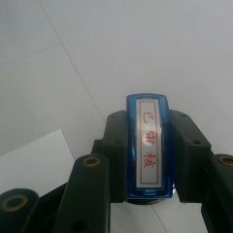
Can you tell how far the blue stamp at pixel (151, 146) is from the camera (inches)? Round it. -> approx. 4 in
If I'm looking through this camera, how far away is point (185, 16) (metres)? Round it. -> approx. 0.25 m
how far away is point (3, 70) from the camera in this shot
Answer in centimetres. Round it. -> approx. 22 cm
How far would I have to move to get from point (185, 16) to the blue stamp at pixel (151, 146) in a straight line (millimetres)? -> approx. 218 mm
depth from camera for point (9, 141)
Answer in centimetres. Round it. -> approx. 19 cm
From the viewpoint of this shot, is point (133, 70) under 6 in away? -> no
